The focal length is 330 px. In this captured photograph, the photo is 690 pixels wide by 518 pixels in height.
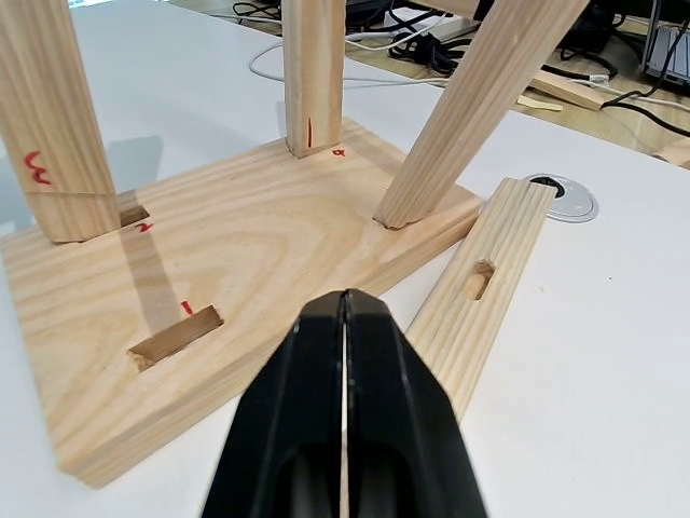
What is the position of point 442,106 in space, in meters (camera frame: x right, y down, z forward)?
(0.046, -0.080, 0.153)

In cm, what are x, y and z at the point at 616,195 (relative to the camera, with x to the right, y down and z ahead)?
(21.2, -6.4, 25.6)

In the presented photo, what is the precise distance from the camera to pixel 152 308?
0.489ft

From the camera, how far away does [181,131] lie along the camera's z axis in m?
0.287

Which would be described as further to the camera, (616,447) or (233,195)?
(233,195)

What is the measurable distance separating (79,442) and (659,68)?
702mm

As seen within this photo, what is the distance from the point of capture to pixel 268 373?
0.067m

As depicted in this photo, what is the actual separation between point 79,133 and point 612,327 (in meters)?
0.284

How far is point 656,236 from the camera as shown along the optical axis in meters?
0.228

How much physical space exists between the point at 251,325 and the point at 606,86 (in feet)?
1.771

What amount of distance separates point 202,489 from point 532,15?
0.219 meters

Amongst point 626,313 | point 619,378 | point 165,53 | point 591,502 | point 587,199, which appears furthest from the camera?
point 165,53

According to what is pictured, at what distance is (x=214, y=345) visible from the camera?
0.139 m

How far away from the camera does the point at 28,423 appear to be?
136mm

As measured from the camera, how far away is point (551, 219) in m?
0.234

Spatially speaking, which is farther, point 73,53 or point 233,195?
point 233,195

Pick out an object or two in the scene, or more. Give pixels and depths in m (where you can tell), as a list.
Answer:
- round cable grommet [570, 196]
- loose leg [474, 303]: 0.163 m

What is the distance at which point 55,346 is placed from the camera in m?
0.136
